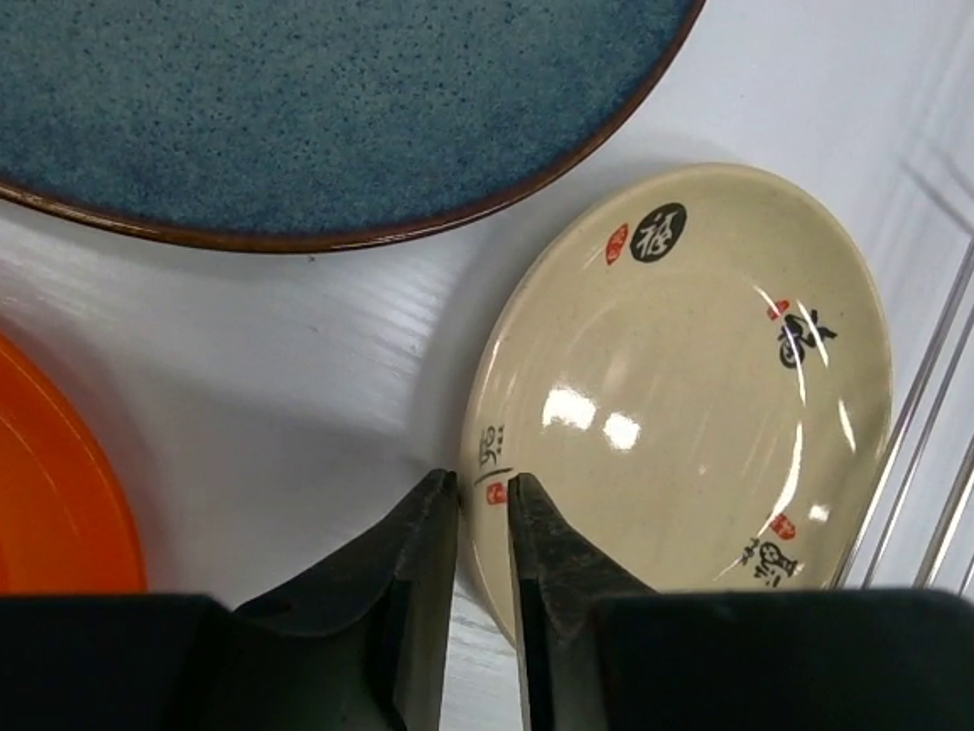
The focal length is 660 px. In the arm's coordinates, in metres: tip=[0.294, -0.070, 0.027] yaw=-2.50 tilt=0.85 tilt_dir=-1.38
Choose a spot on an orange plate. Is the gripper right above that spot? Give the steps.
Orange plate: at (48, 519)
Going straight down, the gripper lands at: (467, 478)
Offset right in the picture ≈ -0.083 m
Offset up in the picture ≈ 0.002 m
Picture right, in the arm's axes = (cos(yaw), sin(yaw)) = (cos(-2.50), sin(-2.50)) = (-0.801, -0.598)
Picture up, in the arm's axes = (-sin(yaw), cos(yaw)) = (0.598, -0.801)
Move = offset right · picture right + offset up · picture up = -0.083 · (-0.801, -0.598) + 0.002 · (0.598, -0.801) = (0.068, 0.048) m
New position = tip + move = (0.294, -0.070) + (0.068, 0.048) = (0.362, -0.022) m
Distance to move = √(0.068² + 0.048²) = 0.083 m
Lined up (within 0.02 m)? 0.083 ≥ 0.02, so no
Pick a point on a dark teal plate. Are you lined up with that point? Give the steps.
Dark teal plate: at (235, 125)
Going straight down, the gripper lands at: (467, 478)
Offset right in the picture ≈ -0.047 m
Offset up in the picture ≈ 0.073 m
Picture right, in the arm's axes = (cos(yaw), sin(yaw)) = (cos(-2.50), sin(-2.50)) = (-0.801, -0.598)
Picture up, in the arm's axes = (-sin(yaw), cos(yaw)) = (0.598, -0.801)
Move = offset right · picture right + offset up · picture up = -0.047 · (-0.801, -0.598) + 0.073 · (0.598, -0.801) = (0.081, -0.030) m
New position = tip + move = (0.294, -0.070) + (0.081, -0.030) = (0.375, -0.100) m
Distance to move = √(0.081² + (-0.030)²) = 0.086 m
Lined up (within 0.02 m)? 0.086 ≥ 0.02, so no
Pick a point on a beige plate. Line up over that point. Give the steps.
Beige plate: at (684, 372)
Going straight down, the gripper lands at: (467, 478)
Offset right in the picture ≈ 0.070 m
Offset up in the picture ≈ 0.022 m
Picture right, in the arm's axes = (cos(yaw), sin(yaw)) = (cos(-2.50), sin(-2.50)) = (-0.801, -0.598)
Picture up, in the arm's axes = (-sin(yaw), cos(yaw)) = (0.598, -0.801)
Move = offset right · picture right + offset up · picture up = 0.070 · (-0.801, -0.598) + 0.022 · (0.598, -0.801) = (-0.043, -0.059) m
New position = tip + move = (0.294, -0.070) + (-0.043, -0.059) = (0.251, -0.129) m
Distance to move = √((-0.043)² + (-0.059)²) = 0.073 m
Lined up before moving (within 0.02 m)? 0.073 ≥ 0.02, so no
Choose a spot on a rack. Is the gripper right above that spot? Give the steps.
Rack: at (966, 544)
Going straight down, the gripper lands at: (467, 478)
Offset right in the picture ≈ 0.237 m
Offset up in the picture ≈ -0.060 m
Picture right, in the arm's axes = (cos(yaw), sin(yaw)) = (cos(-2.50), sin(-2.50)) = (-0.801, -0.598)
Picture up, in the arm's axes = (-sin(yaw), cos(yaw)) = (0.598, -0.801)
Move = offset right · picture right + offset up · picture up = 0.237 · (-0.801, -0.598) + (-0.060) · (0.598, -0.801) = (-0.226, -0.094) m
New position = tip + move = (0.294, -0.070) + (-0.226, -0.094) = (0.068, -0.164) m
Distance to move = √((-0.226)² + (-0.094)²) = 0.245 m
Lined up (within 0.02 m)? 0.245 ≥ 0.02, so no
